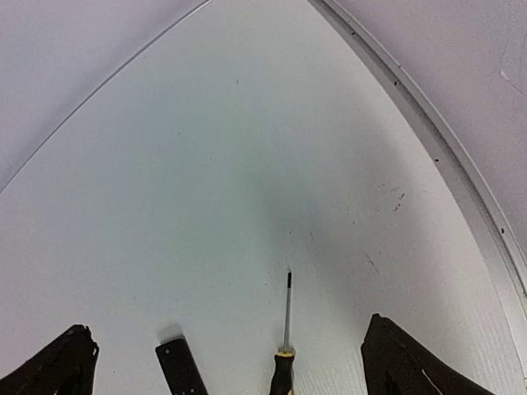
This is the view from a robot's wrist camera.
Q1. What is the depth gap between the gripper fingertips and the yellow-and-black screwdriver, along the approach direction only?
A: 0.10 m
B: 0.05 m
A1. A

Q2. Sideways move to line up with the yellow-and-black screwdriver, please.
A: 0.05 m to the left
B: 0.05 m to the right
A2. B

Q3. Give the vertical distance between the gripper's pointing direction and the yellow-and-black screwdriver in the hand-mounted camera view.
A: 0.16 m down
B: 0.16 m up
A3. A

